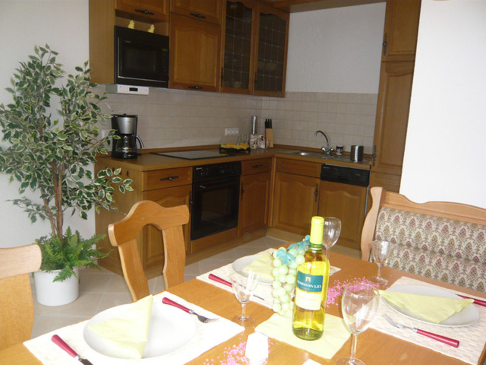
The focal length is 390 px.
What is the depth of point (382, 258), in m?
1.24
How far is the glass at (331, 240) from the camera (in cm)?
137.2
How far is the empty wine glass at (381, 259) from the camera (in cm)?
127.7
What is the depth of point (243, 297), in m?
0.95
